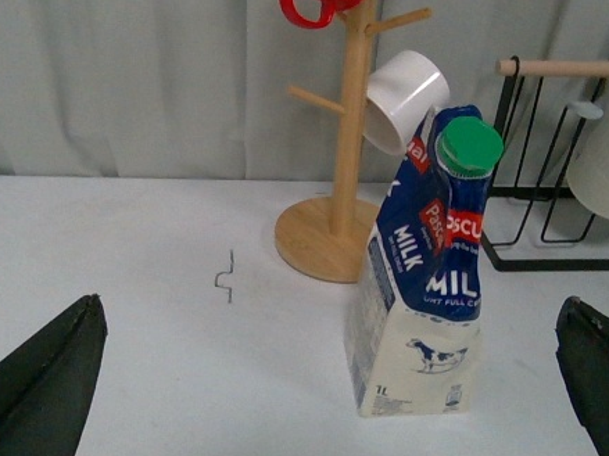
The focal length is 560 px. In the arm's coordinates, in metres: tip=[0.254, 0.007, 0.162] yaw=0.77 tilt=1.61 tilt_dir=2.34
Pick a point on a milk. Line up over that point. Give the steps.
Milk: at (423, 287)
Spot straight below the gripper: below the picture
Error right in the picture ≈ 0.082 m
Error up in the picture ≈ 0.168 m
Picture right, in the arm's axes = (cos(yaw), sin(yaw)) = (cos(0.77), sin(0.77)) = (0.718, 0.696)
Picture up, in the arm's axes = (-sin(yaw), cos(yaw)) = (-0.696, 0.718)
Move = error right × picture right + error up × picture up = 0.082 × (0.718, 0.696) + 0.168 × (-0.696, 0.718) = (-0.058, 0.178) m
Target = tip + move = (0.254, 0.007) + (-0.058, 0.178) = (0.196, 0.185) m
Length of the move = √((-0.058)² + 0.178²) = 0.187 m
Lined up to begin with (within 0.02 m)? 0.187 ≥ 0.02, so no
